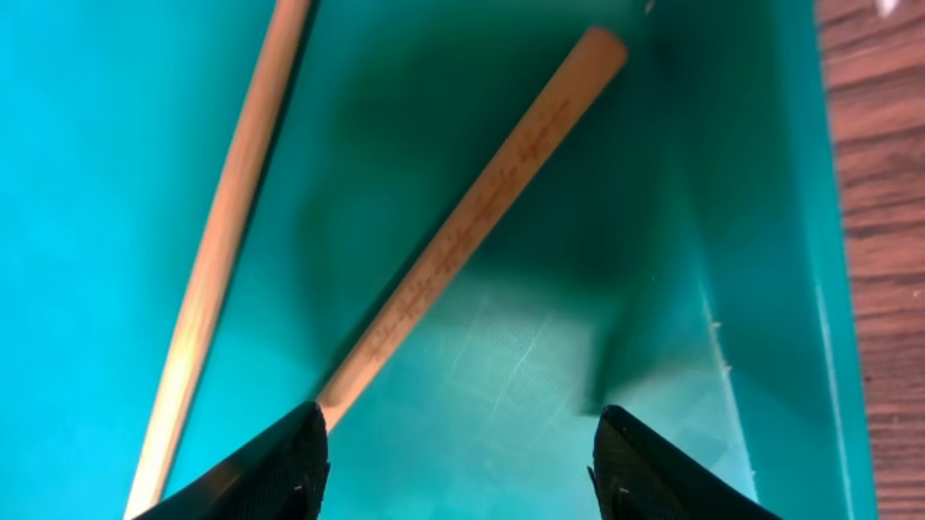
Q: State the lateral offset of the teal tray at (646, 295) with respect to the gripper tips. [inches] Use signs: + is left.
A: -1.5
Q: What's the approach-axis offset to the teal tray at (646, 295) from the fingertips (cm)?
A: 0.8
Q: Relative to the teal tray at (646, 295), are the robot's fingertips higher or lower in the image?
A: lower
